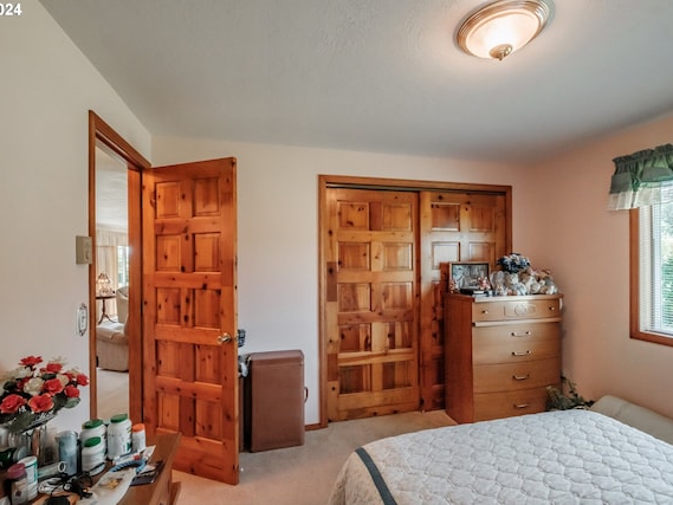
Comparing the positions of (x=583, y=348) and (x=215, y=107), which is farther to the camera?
(x=583, y=348)

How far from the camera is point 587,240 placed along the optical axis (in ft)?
9.00

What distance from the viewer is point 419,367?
315 cm

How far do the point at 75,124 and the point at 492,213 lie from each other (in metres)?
3.35

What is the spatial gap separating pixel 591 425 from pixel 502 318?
44.6 inches

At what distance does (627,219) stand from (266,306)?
2.94 metres

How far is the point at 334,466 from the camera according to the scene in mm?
2303

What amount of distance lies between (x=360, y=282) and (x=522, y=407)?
1781mm

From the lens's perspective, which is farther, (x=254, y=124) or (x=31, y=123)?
(x=254, y=124)

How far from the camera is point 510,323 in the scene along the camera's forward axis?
9.01ft

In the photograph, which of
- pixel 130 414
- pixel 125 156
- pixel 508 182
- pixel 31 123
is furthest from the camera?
pixel 508 182

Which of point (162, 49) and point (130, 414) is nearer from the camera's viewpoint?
point (162, 49)

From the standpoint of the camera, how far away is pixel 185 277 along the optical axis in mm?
2246

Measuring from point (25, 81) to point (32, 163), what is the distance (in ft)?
0.91

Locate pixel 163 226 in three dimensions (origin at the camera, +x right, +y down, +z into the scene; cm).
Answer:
(-121, -18, 232)

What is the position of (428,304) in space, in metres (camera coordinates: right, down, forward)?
(0.91, 0.51, 3.15)

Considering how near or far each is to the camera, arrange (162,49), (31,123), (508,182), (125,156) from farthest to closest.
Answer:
(508,182), (125,156), (162,49), (31,123)

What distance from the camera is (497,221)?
3.34 m

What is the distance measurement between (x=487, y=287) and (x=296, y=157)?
6.67ft

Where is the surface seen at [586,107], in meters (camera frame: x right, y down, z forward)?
(1.59, -0.93, 2.01)

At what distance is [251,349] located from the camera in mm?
2742

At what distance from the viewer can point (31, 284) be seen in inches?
46.7

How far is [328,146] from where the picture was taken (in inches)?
112
